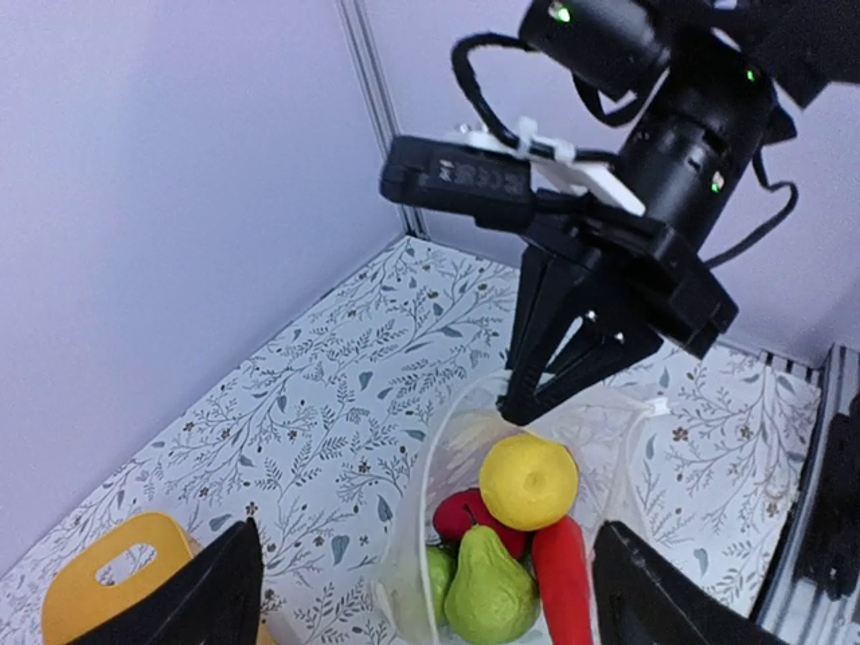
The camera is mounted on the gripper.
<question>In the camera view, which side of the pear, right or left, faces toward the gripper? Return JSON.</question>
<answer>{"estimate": "left"}</answer>
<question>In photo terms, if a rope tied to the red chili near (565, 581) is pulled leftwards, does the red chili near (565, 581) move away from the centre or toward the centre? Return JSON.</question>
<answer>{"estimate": "toward the centre"}</answer>
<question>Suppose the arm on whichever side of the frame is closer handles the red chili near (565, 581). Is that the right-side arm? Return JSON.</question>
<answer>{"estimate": "yes"}</answer>
